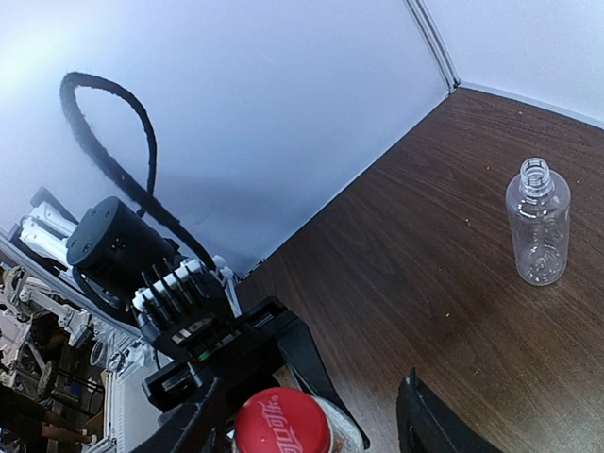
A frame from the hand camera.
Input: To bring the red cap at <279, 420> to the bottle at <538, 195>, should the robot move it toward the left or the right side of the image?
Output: right
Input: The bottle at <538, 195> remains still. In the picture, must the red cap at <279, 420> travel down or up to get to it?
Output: up
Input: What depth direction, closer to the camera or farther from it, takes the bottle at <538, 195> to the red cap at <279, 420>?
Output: closer
